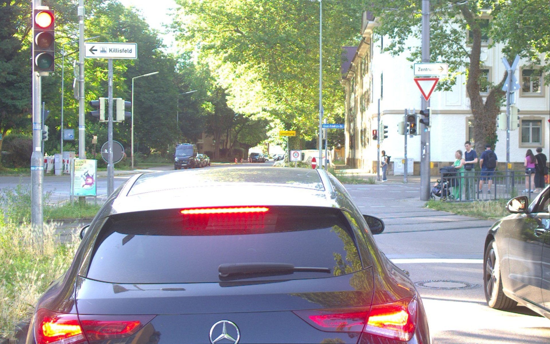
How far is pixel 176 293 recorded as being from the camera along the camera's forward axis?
3808 mm

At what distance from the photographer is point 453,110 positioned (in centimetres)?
5809

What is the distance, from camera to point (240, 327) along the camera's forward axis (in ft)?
11.8

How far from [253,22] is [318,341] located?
200ft

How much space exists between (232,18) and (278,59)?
14.3 feet

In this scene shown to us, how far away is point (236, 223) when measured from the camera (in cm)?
412

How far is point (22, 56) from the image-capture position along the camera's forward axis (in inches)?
2434

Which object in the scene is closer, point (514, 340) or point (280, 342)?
point (280, 342)

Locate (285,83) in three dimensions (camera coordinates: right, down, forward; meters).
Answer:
(0.77, -5.42, 63.14)

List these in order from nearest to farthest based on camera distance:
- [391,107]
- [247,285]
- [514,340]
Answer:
[247,285] → [514,340] → [391,107]

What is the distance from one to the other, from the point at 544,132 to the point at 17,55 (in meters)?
33.8

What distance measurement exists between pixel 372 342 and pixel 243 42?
194ft

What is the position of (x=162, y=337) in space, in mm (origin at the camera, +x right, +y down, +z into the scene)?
(-402, 612, 3581)

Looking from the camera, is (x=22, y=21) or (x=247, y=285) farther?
(x=22, y=21)

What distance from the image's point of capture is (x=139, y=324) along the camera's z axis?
3.56 m

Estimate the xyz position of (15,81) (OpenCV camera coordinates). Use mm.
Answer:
(-15279, -5142, 58234)

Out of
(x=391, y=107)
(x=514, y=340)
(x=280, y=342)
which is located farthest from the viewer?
(x=391, y=107)

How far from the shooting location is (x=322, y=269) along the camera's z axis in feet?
12.6

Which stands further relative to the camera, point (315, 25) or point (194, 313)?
point (315, 25)

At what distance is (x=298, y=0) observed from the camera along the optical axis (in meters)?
65.0

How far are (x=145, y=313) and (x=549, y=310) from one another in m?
5.03

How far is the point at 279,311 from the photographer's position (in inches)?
143

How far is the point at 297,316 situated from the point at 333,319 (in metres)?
0.19
